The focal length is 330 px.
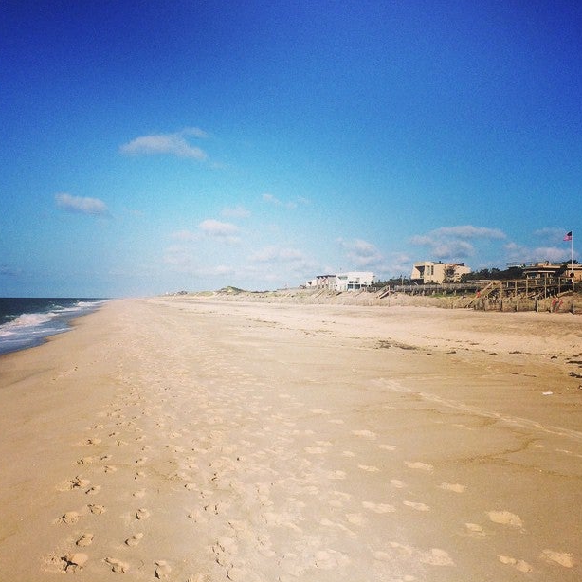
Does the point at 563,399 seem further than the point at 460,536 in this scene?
Yes

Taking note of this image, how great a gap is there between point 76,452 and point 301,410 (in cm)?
336

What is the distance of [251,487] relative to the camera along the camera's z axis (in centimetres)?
345

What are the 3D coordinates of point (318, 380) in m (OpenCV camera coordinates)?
(0.65, 2.16, 7.98)

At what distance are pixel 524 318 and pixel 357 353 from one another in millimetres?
13965

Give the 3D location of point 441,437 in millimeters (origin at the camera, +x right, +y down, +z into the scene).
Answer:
(2116, 2071, 4712)

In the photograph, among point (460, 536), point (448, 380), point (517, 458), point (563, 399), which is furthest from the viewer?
point (448, 380)

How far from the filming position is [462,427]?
505cm

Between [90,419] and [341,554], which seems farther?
[90,419]

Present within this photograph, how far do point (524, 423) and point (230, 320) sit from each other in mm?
21976

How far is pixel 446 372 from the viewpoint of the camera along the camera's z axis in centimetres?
881

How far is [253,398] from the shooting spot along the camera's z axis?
21.5 ft

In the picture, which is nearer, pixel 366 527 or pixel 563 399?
pixel 366 527

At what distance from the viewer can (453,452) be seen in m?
4.25

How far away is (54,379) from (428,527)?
9.19 meters

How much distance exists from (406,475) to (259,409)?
2889 millimetres

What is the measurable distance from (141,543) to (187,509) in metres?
0.48

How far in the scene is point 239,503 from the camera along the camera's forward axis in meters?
3.17

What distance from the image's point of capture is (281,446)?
4460 mm

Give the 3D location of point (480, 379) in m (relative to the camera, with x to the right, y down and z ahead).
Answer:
(4.49, 2.12, 7.94)

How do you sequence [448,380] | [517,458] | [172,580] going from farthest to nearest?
[448,380]
[517,458]
[172,580]

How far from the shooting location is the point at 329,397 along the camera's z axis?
6663 mm

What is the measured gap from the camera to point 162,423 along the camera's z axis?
5255mm
